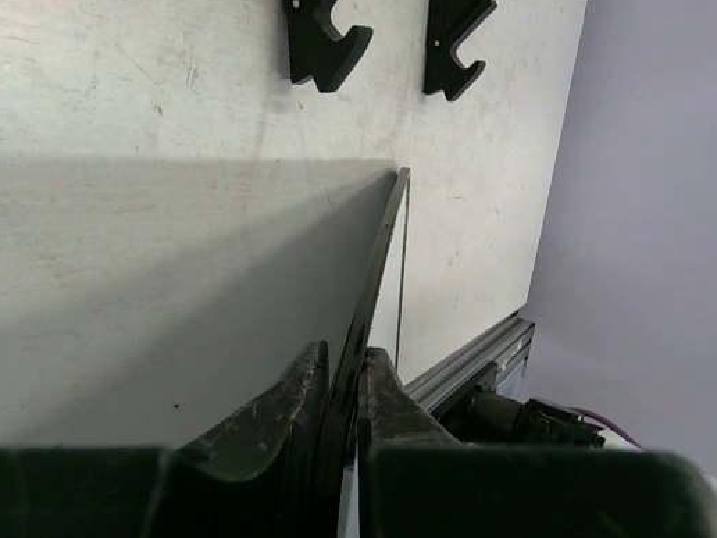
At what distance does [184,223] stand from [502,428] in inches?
18.42

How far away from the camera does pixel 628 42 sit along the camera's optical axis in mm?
733

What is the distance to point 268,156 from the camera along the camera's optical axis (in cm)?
24.8

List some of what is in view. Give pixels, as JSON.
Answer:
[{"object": "board", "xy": [377, 256]}]

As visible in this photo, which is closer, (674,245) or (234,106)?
(234,106)

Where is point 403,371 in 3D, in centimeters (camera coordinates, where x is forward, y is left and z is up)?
(44.3, -3.7, -8.4)

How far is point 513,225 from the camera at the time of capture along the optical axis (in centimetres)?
64.0

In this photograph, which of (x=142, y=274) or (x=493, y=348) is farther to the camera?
(x=493, y=348)

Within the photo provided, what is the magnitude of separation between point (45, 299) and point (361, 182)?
0.192 meters

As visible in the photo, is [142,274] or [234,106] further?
[234,106]

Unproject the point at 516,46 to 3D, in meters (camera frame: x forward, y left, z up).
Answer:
(0.507, -0.145, 0.204)

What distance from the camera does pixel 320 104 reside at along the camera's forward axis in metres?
0.272

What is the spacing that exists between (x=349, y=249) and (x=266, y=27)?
135 mm

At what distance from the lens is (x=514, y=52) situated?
0.506 meters

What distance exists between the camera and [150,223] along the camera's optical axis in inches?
7.87

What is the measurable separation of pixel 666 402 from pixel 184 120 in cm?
80.0

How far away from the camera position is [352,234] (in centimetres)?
32.6

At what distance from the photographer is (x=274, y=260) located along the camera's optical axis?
266mm
